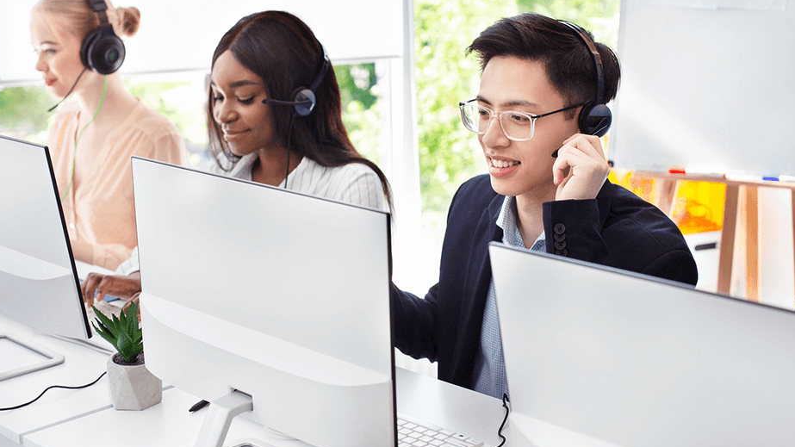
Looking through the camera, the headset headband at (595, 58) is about 2.19m away.
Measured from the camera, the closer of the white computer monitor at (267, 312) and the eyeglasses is the white computer monitor.
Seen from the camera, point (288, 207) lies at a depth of 1.67m.
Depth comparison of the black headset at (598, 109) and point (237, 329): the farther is the black headset at (598, 109).
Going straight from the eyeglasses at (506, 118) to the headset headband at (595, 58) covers 0.19m.
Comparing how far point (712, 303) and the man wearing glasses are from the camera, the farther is the man wearing glasses.
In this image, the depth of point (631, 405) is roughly 1.43m.
